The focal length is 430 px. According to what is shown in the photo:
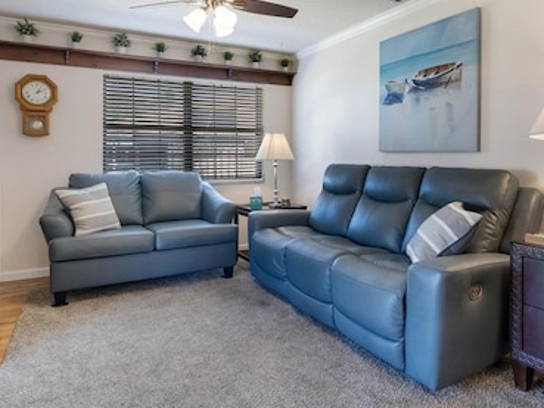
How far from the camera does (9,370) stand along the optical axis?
242 cm

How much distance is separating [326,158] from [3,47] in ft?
10.6

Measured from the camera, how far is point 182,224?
4.03 metres

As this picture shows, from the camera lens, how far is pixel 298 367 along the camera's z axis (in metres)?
2.39

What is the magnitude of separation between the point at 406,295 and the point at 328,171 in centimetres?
193

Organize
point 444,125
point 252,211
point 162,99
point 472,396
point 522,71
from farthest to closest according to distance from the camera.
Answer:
point 162,99 → point 252,211 → point 444,125 → point 522,71 → point 472,396

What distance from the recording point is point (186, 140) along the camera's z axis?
479cm

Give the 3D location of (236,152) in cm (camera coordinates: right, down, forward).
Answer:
(-41, -63, 507)

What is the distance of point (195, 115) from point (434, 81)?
105 inches

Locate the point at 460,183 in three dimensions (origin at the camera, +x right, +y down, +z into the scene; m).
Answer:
(1.23, -0.14, 2.71)

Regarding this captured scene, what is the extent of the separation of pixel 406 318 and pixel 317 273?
29.0 inches

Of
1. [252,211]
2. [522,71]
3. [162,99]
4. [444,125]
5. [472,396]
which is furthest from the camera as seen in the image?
[162,99]

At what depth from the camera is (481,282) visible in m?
2.10

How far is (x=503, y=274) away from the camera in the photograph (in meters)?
2.18

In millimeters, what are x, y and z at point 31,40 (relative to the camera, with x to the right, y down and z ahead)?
(-2207, -1518, 3932)

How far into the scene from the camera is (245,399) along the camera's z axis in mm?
2095

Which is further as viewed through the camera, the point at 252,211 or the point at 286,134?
the point at 286,134

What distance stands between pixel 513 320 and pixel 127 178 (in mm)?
3397

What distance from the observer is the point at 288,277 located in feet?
10.4

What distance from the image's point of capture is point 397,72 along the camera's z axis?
3.45 metres

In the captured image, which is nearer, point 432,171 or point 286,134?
point 432,171

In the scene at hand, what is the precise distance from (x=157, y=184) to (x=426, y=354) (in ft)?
9.97
